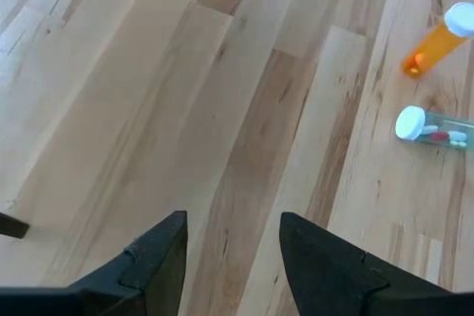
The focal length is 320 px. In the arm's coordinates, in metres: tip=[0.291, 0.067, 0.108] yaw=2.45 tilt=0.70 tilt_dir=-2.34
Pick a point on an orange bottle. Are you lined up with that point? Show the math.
Orange bottle: pixel (442, 38)
Where the gripper would land if lowered vertically: (215, 258)
Gap right in the picture ≈ 0.175 m
Gap up in the picture ≈ 0.160 m
Picture right, in the arm's axes = (cos(yaw), sin(yaw)) = (cos(2.45), sin(2.45)) = (-0.770, 0.638)
Picture up, in the arm's axes = (-sin(yaw), cos(yaw)) = (-0.638, -0.770)
Move = gap right × picture right + gap up × picture up = 0.175 × (-0.770, 0.638) + 0.160 × (-0.638, -0.770) = (-0.237, -0.012) m
New position = tip + move = (0.291, 0.067) + (-0.237, -0.012) = (0.054, 0.055) m
Distance to move = √((-0.237)² + (-0.012)²) = 0.237 m
Lined up (within 0.02 m)? 0.237 ≥ 0.02, so no
